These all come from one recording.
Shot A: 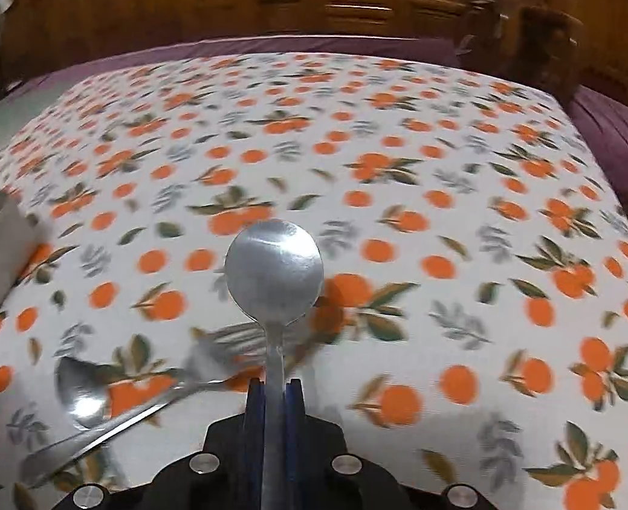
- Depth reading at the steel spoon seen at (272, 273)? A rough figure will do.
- 16 cm
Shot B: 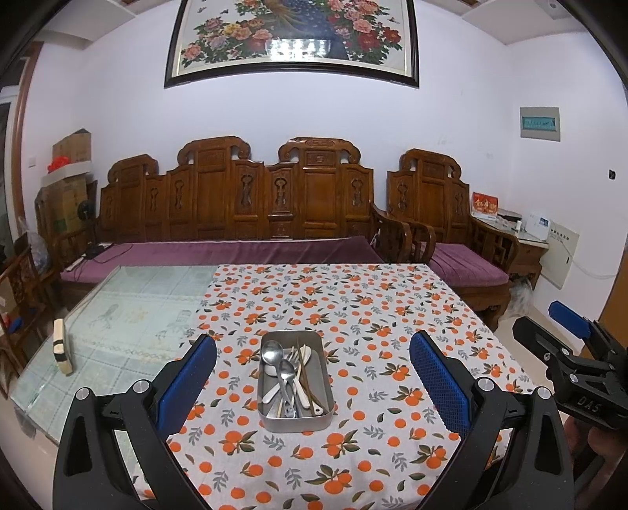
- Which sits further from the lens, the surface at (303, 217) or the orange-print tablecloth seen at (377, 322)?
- The surface at (303, 217)
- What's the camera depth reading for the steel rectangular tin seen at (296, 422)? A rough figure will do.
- 31 cm
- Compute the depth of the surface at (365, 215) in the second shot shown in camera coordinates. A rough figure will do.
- 151 cm
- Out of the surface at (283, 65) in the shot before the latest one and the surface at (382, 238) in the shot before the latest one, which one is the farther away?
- The surface at (283, 65) in the shot before the latest one
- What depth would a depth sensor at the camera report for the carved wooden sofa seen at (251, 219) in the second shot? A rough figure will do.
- 147 cm
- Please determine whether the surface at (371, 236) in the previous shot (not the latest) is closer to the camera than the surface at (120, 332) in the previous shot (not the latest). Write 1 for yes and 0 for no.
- 0
